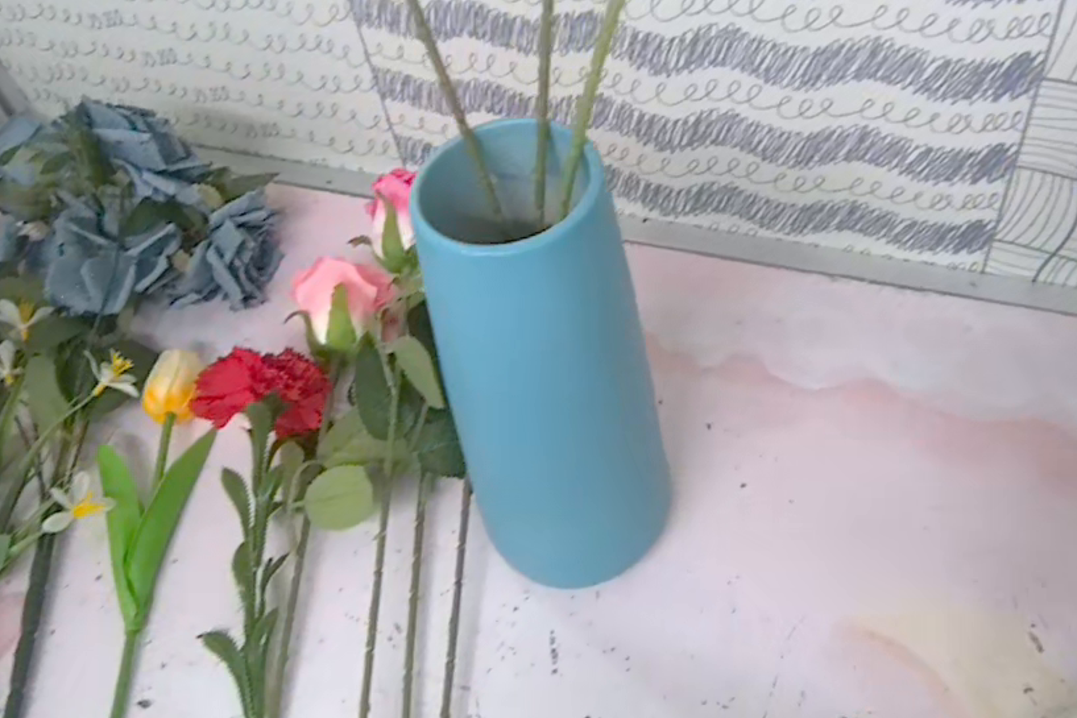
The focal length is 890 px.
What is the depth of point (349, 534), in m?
0.478
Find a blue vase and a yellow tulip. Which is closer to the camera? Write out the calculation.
Blue vase: pixel (529, 299), depth ≈ 30.5 cm
Yellow tulip: pixel (177, 370), depth ≈ 52.4 cm
Comparison: 30.5 < 52.4
Closer: blue vase
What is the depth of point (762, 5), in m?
0.482
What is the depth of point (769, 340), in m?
0.527
